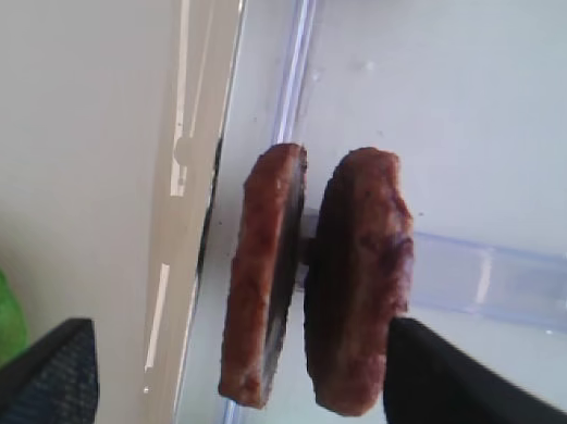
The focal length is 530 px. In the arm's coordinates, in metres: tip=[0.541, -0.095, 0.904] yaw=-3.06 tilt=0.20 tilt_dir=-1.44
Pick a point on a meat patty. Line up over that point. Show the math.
Meat patty: pixel (361, 258)
Going straight down, the gripper lands at: (241, 316)
Gap right in the image ~ 0.034 m
Gap up in the image ~ 0.017 m
Image right, in the arm's axes = (cos(yaw), sin(yaw)) = (cos(-3.06), sin(-3.06)) = (-0.997, -0.082)
Image up, in the arm's axes = (-sin(yaw), cos(yaw)) = (0.082, -0.997)
Move = gap right * image right + gap up * image up = 0.034 * (-0.997, -0.082) + 0.017 * (0.082, -0.997) = (-0.033, -0.020) m
Goal = tip + move = (0.541, -0.095) + (-0.033, -0.020) = (0.508, -0.115) m
Distance to move = sqrt((-0.033)**2 + (-0.020)**2) = 0.039 m
Lined up before moving (within 0.02 m)? 0.039 >= 0.02, so no
